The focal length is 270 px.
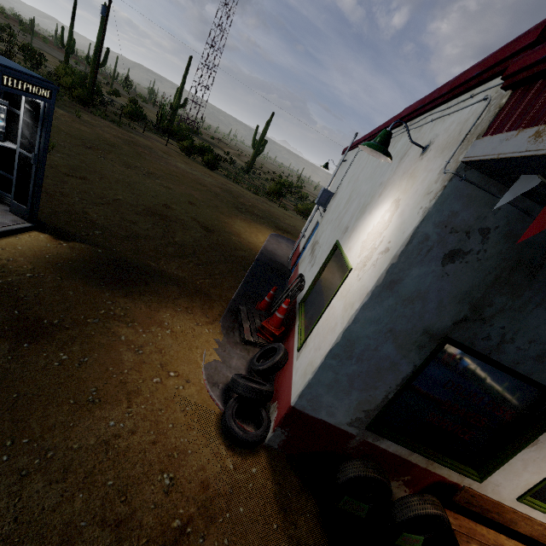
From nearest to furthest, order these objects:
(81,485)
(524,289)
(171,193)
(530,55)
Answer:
(530,55)
(81,485)
(524,289)
(171,193)

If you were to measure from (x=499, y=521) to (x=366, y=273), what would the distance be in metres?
3.76

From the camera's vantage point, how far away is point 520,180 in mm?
2133

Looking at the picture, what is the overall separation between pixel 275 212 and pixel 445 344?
19.2 m

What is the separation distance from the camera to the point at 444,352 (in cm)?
309

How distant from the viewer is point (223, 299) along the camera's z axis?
6.55m

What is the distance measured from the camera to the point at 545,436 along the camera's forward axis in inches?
128

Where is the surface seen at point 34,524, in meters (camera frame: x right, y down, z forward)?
(-1.92, 2.02, 2.20)

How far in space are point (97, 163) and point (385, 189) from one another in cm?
1177

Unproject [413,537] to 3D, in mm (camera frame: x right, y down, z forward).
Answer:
(1731, 3267, 3367)

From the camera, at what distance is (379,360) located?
315 cm

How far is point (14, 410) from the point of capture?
110 inches

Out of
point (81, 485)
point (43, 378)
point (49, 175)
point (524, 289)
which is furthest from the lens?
point (49, 175)

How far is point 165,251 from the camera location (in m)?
7.34

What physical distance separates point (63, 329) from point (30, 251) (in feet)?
6.97

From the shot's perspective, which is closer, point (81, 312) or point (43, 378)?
point (43, 378)

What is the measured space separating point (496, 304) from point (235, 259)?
23.7ft

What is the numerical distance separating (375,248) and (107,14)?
31664mm

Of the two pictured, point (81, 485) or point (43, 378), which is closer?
point (81, 485)

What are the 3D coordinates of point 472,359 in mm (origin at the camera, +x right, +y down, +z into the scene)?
(2247, 977, 3080)

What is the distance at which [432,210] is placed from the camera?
2547 millimetres

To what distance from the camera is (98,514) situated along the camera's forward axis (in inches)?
95.0

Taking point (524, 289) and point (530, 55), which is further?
point (524, 289)
